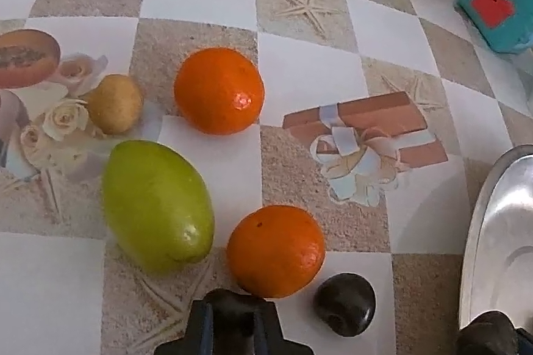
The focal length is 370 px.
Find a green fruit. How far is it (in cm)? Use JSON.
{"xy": [159, 214], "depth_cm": 12.2}
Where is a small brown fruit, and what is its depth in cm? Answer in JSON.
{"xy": [115, 103], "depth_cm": 14.5}
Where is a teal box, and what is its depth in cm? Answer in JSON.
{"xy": [515, 5], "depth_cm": 20.9}
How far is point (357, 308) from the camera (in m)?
0.140
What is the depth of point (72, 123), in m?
0.160
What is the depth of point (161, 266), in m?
0.129
